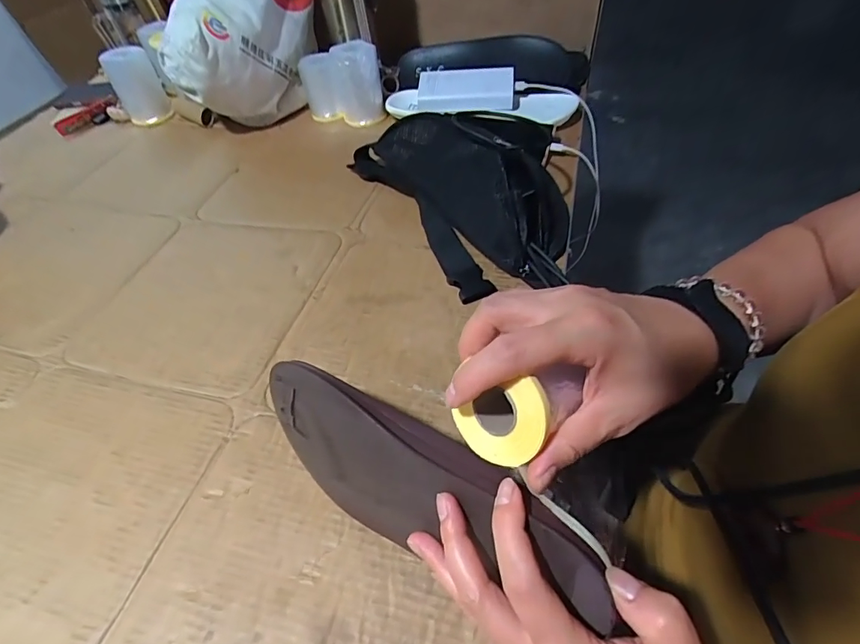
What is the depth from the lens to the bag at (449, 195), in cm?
50.4
